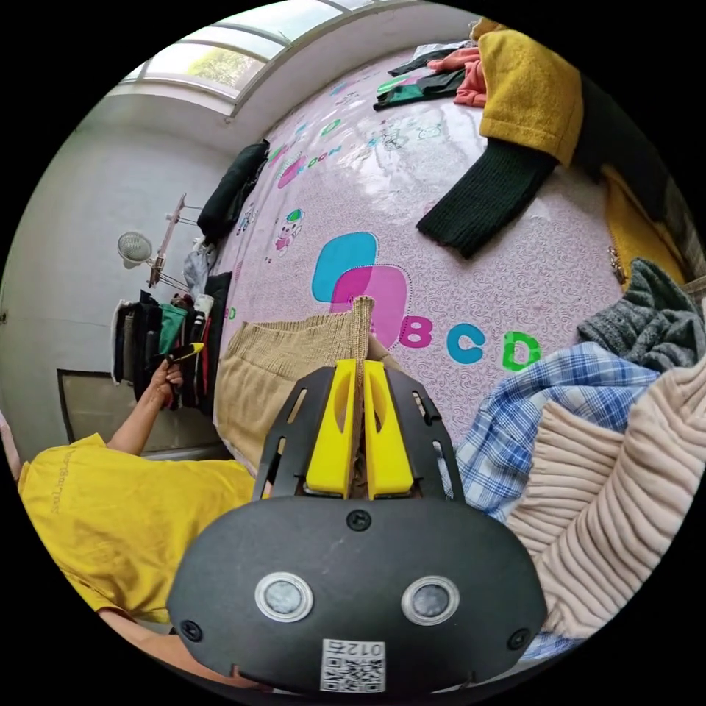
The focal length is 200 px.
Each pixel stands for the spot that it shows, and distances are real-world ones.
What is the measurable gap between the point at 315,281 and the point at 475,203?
35.5 centimetres

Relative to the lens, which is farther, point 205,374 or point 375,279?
point 205,374

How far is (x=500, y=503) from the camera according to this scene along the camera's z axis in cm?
16.1

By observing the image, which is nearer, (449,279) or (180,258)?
(449,279)

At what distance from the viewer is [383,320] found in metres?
0.336

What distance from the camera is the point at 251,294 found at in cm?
64.8

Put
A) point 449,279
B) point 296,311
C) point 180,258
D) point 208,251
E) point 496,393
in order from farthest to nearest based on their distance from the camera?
point 180,258
point 208,251
point 296,311
point 449,279
point 496,393

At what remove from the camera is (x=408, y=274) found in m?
0.311

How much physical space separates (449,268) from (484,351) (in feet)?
0.438

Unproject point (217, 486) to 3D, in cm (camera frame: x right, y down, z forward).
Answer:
(-36.1, 33.1, 41.2)

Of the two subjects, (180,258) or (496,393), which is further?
(180,258)

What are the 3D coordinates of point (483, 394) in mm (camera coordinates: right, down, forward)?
(169, 44, 236)

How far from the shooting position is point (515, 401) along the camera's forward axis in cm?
19.1

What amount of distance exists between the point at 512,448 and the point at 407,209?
0.408m

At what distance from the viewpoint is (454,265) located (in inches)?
10.47

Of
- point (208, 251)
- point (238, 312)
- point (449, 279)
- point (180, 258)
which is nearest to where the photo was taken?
point (449, 279)

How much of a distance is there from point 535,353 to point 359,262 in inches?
13.04

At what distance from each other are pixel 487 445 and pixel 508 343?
129mm

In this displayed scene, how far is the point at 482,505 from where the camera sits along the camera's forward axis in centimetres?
17.2

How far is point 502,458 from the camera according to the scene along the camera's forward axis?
0.171 m

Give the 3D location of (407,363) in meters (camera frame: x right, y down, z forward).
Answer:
(0.082, 0.004, 0.305)

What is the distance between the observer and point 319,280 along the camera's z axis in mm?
440

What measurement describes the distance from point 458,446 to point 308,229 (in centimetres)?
59.5
